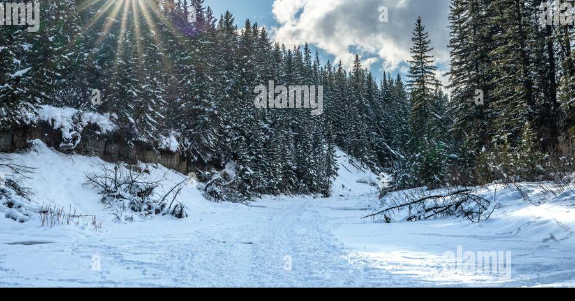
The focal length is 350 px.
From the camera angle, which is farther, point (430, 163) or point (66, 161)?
point (430, 163)

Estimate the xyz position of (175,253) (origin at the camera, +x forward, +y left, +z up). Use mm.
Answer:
(5818, 1851, -1676)

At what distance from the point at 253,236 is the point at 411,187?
62.4 feet

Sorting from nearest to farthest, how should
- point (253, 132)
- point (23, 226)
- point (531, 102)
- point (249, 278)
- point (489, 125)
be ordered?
point (249, 278)
point (23, 226)
point (531, 102)
point (489, 125)
point (253, 132)

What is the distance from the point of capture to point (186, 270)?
15.1 ft

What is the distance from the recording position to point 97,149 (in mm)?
18762

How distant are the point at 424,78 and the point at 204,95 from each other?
2424 centimetres

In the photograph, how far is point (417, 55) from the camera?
129ft

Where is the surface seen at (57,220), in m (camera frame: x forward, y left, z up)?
(8.56, 5.60, -1.67)

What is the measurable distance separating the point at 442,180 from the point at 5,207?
20.6 meters

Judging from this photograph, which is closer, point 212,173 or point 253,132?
point 212,173

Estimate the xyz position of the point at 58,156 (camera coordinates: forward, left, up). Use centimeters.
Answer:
(1515, 1000, -23)

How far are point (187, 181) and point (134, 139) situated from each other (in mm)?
4417

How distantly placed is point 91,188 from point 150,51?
1634 cm

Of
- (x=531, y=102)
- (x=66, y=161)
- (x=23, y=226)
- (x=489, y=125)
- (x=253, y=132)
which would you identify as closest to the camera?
(x=23, y=226)

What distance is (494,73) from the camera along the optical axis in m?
24.3

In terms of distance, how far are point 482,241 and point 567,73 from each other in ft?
56.9

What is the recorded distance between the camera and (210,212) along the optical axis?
51.5 ft

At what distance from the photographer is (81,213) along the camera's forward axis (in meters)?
11.1

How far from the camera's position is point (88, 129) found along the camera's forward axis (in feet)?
60.1

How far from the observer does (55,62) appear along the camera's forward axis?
19.5 metres

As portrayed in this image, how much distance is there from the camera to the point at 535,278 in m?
3.84

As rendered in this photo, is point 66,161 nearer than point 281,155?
Yes
